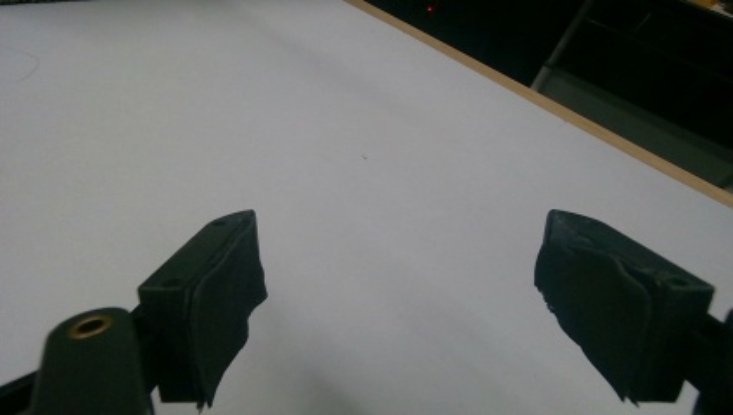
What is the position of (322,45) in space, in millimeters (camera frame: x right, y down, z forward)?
(-38, -146, 336)

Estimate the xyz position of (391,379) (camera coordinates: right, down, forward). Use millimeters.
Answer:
(10, 64, 140)

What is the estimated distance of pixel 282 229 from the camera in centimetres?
17.7

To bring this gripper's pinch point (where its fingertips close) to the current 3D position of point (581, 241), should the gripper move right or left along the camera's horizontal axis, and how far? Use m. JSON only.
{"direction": "right", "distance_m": 0.037}

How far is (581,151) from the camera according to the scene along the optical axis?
32.4 centimetres

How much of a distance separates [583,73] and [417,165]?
1549mm

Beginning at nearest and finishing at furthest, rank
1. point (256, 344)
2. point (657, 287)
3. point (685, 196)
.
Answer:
point (657, 287) < point (256, 344) < point (685, 196)

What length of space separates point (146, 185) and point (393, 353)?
134mm

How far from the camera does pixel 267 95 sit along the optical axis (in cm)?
25.4

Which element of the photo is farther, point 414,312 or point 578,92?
point 578,92

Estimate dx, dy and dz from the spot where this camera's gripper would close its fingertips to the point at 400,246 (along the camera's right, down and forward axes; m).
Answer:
(0.009, 0.011, 0.077)

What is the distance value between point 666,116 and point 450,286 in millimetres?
1676

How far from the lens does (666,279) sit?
0.208 ft

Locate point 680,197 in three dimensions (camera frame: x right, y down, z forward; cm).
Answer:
(26.5, -0.9, 31.2)

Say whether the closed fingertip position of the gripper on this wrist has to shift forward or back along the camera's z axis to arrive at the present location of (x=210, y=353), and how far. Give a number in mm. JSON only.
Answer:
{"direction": "back", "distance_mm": 43}

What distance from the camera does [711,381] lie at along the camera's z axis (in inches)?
2.38

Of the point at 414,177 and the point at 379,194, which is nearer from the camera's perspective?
the point at 379,194

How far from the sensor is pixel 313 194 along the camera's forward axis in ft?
0.652

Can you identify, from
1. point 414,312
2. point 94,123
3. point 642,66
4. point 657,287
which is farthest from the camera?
point 642,66

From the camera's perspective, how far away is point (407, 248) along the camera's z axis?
0.190 m

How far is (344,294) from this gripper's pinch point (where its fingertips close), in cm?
5.9

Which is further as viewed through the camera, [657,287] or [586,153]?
[586,153]

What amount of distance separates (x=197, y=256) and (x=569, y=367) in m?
0.165

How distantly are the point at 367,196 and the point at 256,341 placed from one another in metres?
0.100

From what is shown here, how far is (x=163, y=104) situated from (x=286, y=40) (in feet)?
0.473

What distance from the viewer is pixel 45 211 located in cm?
15.1

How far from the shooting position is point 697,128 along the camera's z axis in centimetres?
136.7
